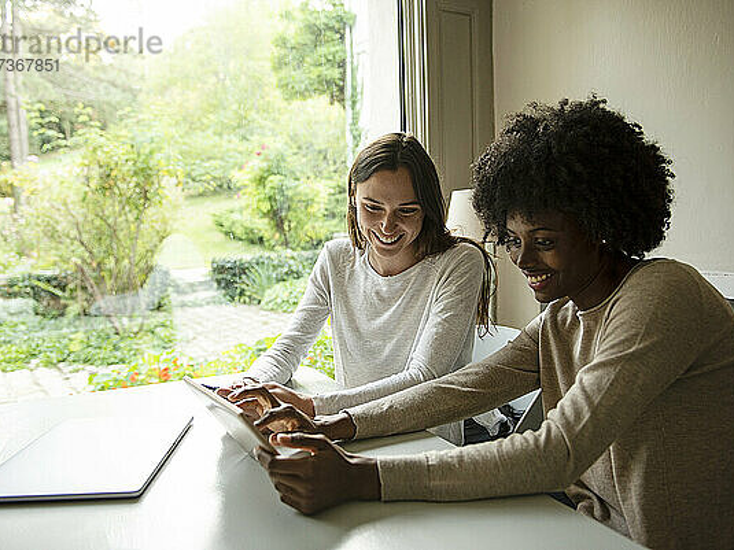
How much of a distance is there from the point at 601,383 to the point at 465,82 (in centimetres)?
247

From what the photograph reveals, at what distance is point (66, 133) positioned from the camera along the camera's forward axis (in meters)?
2.82

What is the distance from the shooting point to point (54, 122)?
280 centimetres

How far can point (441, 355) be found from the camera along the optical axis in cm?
159

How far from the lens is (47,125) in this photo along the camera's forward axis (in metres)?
2.79

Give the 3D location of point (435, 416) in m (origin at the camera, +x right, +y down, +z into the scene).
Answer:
(0.13, 0.27, 1.30)

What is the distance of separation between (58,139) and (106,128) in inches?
7.6

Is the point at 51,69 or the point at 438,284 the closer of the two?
the point at 438,284

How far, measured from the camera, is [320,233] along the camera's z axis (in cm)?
335

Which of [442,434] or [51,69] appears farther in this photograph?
[51,69]

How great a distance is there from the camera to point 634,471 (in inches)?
41.8

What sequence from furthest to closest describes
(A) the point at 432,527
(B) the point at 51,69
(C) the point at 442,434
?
1. (B) the point at 51,69
2. (C) the point at 442,434
3. (A) the point at 432,527

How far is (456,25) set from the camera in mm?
3156

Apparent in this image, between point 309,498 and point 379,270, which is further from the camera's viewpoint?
point 379,270

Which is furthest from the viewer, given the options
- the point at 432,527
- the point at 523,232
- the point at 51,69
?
the point at 51,69

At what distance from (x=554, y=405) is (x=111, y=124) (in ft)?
7.60

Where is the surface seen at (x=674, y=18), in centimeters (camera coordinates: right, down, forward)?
(100, -83, 223)

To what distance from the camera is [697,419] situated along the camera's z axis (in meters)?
1.05

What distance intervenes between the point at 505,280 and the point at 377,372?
1532mm

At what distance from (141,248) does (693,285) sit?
2.44 meters

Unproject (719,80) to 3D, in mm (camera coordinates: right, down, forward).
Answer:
(1068, -590, 2076)

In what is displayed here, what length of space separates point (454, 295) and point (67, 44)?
2.05 metres

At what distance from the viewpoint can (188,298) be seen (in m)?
3.12
